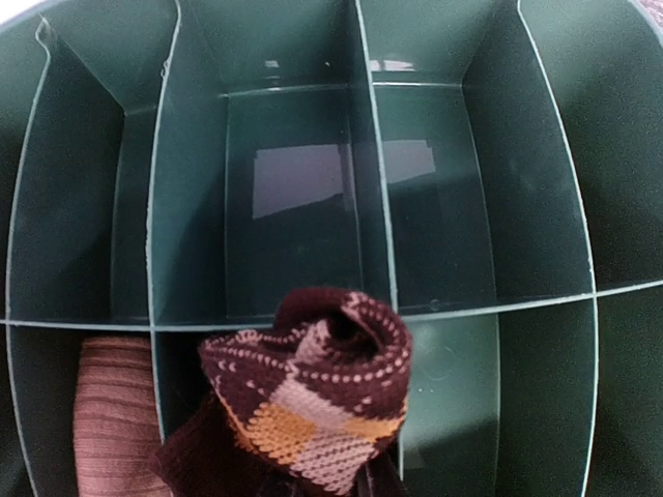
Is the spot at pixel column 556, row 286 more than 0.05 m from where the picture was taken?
yes
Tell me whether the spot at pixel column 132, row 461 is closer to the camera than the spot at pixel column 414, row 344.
yes
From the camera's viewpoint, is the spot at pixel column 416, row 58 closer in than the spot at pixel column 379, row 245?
no
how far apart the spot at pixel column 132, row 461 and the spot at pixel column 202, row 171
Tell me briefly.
Estimated: 0.11 m.
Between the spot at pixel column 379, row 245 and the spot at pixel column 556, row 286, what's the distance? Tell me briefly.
Close to 0.06 m.
